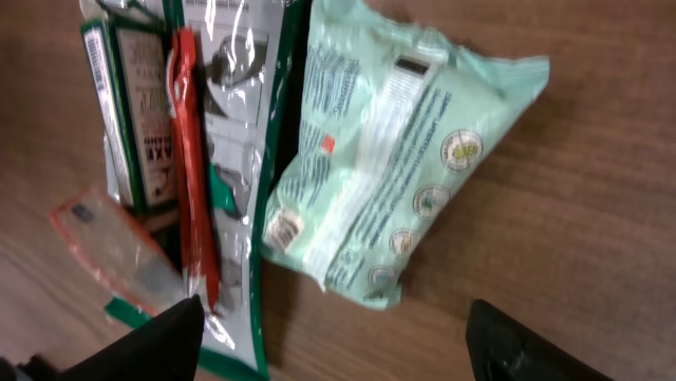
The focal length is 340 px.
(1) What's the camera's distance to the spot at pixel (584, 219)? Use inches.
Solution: ~4.9 inches.
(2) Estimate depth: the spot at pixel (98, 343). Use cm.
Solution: ~32.0 centimetres.
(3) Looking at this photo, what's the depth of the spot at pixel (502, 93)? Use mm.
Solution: ~101 millimetres.
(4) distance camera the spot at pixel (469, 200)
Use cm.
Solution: ~14.0 centimetres.
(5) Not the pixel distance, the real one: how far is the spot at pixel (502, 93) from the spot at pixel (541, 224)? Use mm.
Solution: ~59 millimetres.
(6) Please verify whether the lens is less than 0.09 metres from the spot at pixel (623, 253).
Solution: No.
